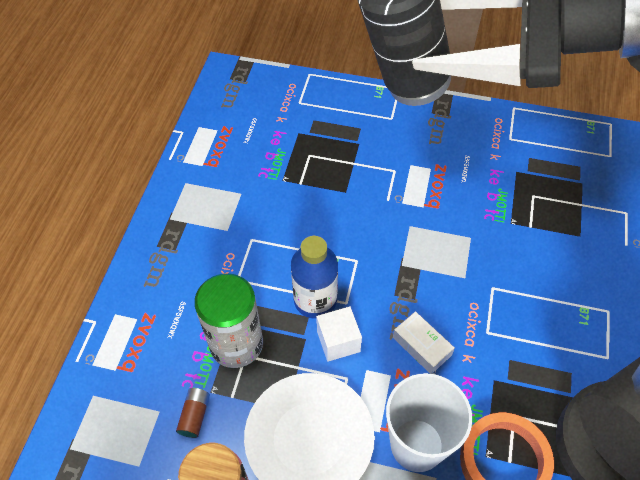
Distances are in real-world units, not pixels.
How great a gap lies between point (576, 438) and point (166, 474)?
1.483ft

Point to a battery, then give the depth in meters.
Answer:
(193, 413), 0.770 meters

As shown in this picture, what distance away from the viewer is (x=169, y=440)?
0.779 m

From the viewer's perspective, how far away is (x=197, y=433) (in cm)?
76.6

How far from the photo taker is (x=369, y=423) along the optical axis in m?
0.771

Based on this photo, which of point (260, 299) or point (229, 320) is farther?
point (260, 299)

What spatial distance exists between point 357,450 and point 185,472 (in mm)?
204

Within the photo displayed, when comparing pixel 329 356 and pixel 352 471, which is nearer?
pixel 352 471

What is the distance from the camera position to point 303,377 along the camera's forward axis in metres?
0.801

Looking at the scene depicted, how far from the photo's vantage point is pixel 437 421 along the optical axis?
76.5 centimetres

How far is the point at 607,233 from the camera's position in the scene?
92.7 centimetres

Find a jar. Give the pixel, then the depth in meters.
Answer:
[406,43], 0.688 meters

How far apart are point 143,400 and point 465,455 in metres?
0.375

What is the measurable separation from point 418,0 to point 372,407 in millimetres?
450

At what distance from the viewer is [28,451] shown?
2.538 ft

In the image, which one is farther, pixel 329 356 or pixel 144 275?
pixel 144 275

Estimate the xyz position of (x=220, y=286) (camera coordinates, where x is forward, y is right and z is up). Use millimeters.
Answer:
(748, -109, -51)

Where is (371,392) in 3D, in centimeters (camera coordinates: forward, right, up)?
(80.8, 6.1, -18.1)

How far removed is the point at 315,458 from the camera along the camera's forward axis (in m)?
0.763
